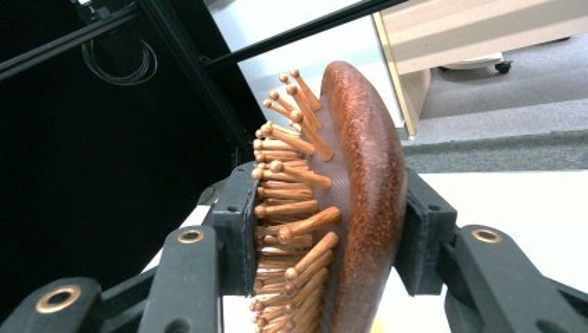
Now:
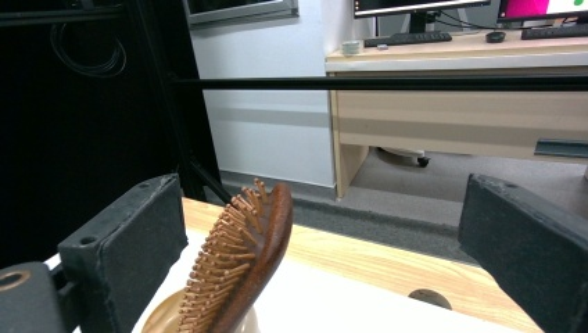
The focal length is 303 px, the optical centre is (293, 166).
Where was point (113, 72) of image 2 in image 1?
[149, 75]
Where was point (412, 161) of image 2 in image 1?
[489, 71]
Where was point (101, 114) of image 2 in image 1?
[153, 119]
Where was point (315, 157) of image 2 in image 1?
hidden
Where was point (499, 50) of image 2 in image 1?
out of view
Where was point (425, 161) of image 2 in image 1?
[505, 66]
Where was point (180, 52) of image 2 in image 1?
[204, 31]
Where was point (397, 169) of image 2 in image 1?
[472, 86]
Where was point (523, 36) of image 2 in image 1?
out of view
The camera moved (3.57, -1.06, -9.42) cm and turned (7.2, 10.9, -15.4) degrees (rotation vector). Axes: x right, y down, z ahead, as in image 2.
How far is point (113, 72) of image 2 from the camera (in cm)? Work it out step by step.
In image 1: (149, 75)
Lens distortion: small
With the camera's turn undone = (149, 75) rotated by (-7.2, -10.9, 15.4) degrees = (107, 63)
Parallax in y = 63 − 72 = -9 px, too small to triangulate
Estimated depth ≈ 133.1 cm
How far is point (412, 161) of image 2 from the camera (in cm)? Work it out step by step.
In image 1: (489, 71)
Lens distortion: small
With the camera's turn undone = (489, 71) rotated by (-7.2, -10.9, 15.4) degrees = (424, 160)
Parallax in x = 424 − 412 = 12 px
Pixels from centre = 424 − 293 = 131 px
Depth = (focal length × move right − pixels from centre × move ahead) / parallax = (303 × 3.57 − 131 × (-9.42)) / 12 = (1081.71 − (-1234.02)) / 12 = 2315.73 / 12 = 193.0 cm
